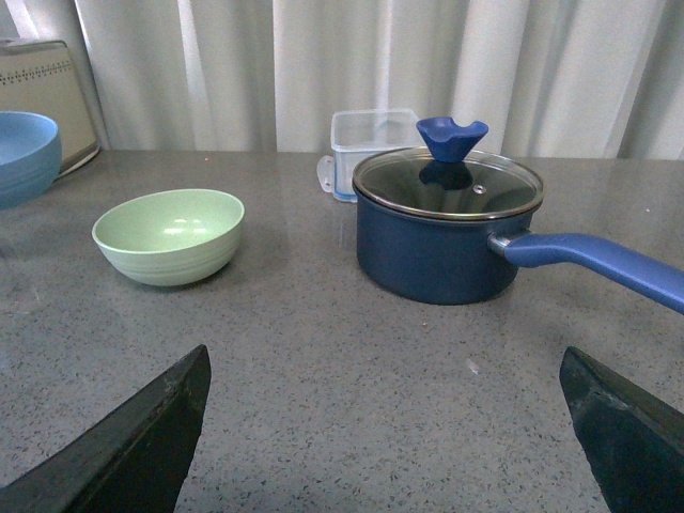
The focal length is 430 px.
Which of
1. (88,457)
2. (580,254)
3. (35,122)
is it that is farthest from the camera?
(35,122)

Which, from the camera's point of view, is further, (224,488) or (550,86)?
(550,86)

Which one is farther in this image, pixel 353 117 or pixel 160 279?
pixel 353 117

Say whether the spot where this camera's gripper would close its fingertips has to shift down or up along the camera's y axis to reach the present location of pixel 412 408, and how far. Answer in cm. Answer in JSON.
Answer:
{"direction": "down", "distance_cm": 7.4}

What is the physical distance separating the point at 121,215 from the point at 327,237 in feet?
0.696

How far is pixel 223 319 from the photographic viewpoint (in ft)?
1.178

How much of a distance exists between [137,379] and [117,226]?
0.174 m

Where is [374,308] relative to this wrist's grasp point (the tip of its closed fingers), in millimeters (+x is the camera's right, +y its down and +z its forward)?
(20, 18, 271)

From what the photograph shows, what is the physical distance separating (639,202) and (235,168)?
23.23 inches

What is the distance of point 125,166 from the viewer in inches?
27.46

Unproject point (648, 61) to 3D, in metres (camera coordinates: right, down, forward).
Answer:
(0.491, -0.321, 0.677)

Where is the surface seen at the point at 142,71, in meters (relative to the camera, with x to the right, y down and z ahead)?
(-0.341, -0.325, 0.719)

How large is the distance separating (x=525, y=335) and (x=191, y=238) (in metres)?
0.340

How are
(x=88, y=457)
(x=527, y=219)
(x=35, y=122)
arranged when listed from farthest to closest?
(x=35, y=122)
(x=527, y=219)
(x=88, y=457)

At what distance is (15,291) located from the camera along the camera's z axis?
39.6cm

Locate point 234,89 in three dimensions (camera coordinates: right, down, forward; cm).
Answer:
(-18.4, -29.4, 72.2)

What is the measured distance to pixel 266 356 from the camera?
0.321m

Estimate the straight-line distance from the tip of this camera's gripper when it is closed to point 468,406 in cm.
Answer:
20.8

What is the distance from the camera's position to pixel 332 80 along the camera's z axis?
70.8 centimetres

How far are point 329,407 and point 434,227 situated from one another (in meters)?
0.155

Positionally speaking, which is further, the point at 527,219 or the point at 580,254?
the point at 527,219

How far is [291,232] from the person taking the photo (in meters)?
0.493

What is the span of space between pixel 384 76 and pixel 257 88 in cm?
22.5

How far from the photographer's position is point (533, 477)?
238 millimetres

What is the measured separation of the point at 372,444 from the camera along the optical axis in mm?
257

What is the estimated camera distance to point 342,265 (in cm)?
43.0

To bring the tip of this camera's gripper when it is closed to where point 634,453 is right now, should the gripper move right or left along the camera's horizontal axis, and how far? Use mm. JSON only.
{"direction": "right", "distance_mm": 46}
